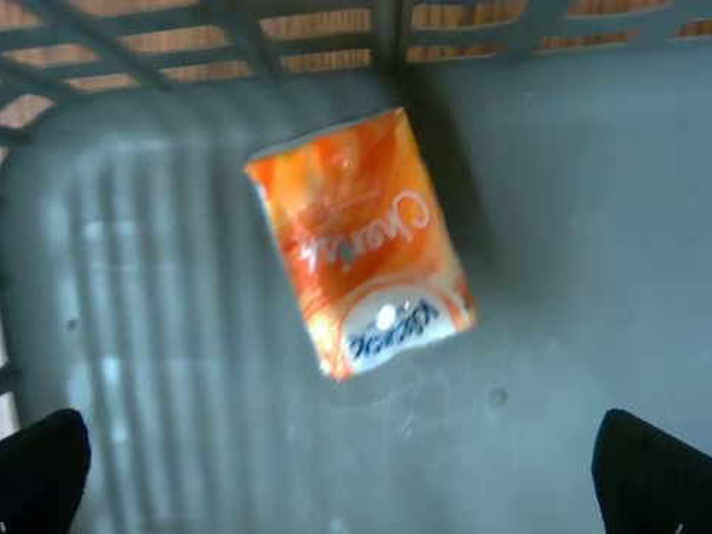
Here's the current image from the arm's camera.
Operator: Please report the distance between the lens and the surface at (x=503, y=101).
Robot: 6.6 in
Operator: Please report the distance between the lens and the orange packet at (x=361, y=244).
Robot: 5.7 in
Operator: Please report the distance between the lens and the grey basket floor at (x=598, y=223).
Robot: 6.9 in
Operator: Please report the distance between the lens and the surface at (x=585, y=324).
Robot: 7.1 in
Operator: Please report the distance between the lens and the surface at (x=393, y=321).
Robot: 5.7 in
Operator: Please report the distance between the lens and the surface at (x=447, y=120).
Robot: 6.6 in
